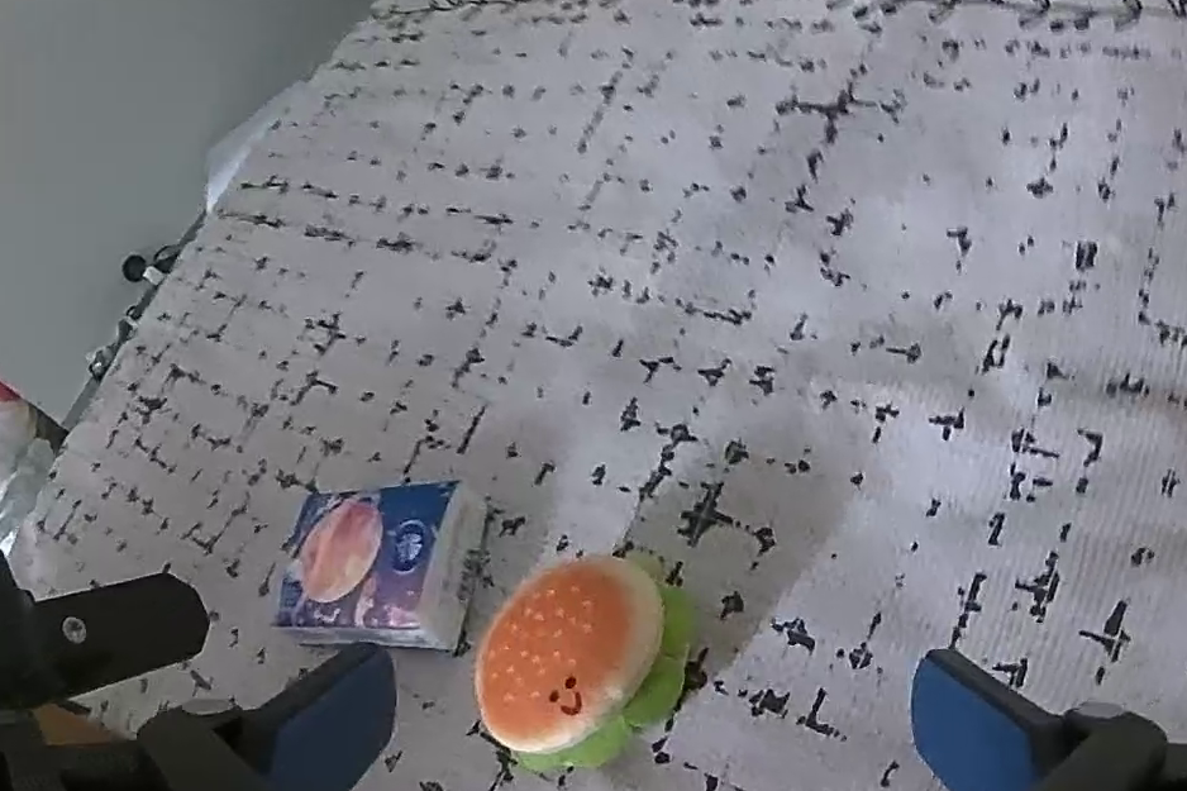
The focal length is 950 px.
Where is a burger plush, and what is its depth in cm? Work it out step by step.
Pixel: (584, 656)
Endpoints: (583, 557), (583, 765)
Apparent size = 765 - 557 = 208 px
Real size ~ 5.3 cm
Depth = focal length * real size / apparent size = 950 * 5.3 / 208 = 24.2 cm
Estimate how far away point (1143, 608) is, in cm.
19.1
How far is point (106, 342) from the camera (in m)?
1.209
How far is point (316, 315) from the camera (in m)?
0.389
